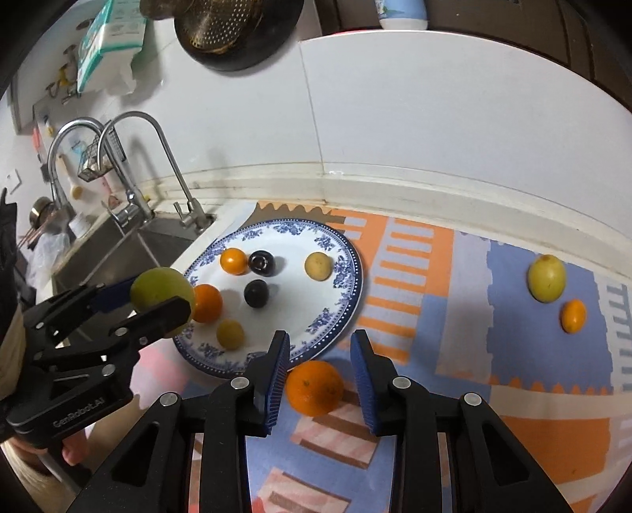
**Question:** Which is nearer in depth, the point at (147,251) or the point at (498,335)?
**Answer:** Measured from the camera, the closer of the point at (147,251) and the point at (498,335) is the point at (498,335).

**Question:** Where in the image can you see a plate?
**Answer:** (348,276)

